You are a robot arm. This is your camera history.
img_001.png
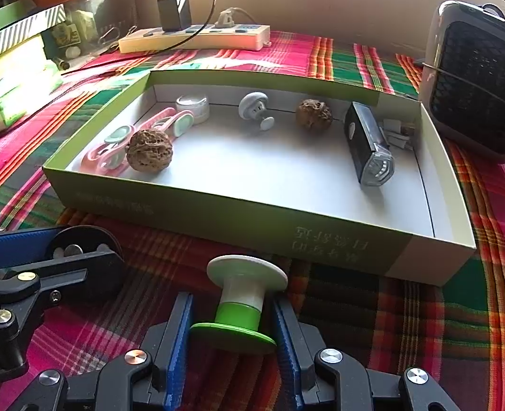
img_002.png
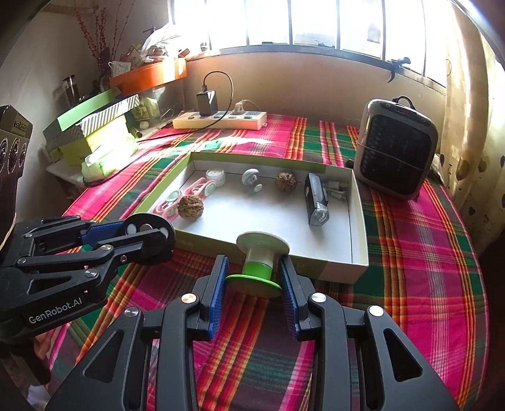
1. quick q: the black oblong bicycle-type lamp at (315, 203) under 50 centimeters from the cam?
yes
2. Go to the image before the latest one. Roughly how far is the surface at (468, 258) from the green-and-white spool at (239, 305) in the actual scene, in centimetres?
10.9
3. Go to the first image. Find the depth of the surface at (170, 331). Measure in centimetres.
8.7
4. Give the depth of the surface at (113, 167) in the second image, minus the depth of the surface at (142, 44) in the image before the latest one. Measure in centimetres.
-7.8
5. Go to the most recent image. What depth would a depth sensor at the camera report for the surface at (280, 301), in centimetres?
15.6
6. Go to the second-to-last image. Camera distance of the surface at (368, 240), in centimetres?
12.0
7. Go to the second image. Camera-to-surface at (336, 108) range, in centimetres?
48.4
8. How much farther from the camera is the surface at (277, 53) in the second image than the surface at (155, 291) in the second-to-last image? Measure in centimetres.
30.1
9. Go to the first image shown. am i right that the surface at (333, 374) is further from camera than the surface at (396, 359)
no
